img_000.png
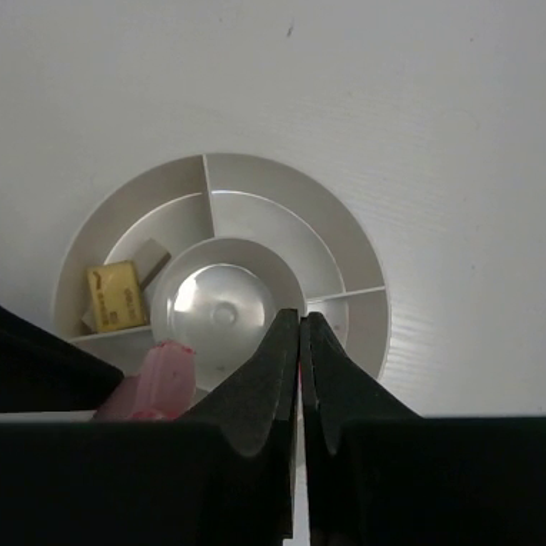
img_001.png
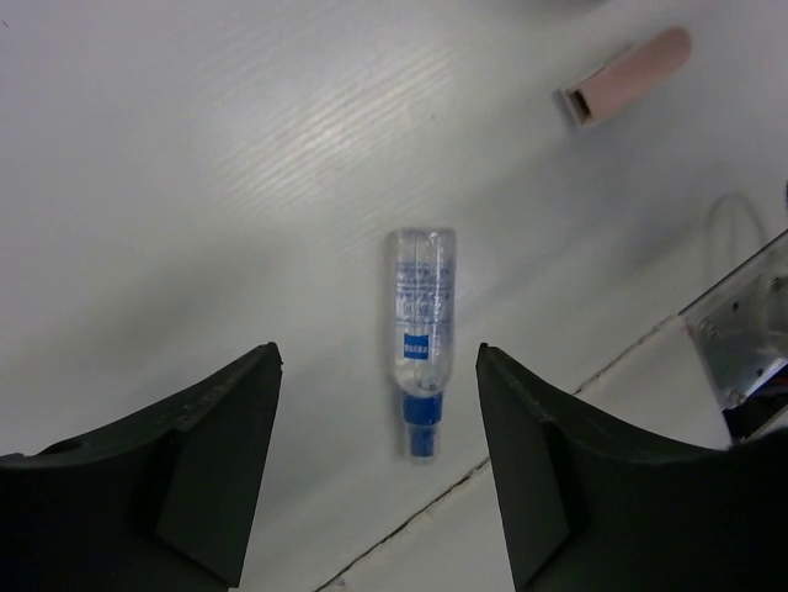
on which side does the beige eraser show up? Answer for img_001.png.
right
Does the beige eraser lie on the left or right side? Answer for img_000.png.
left
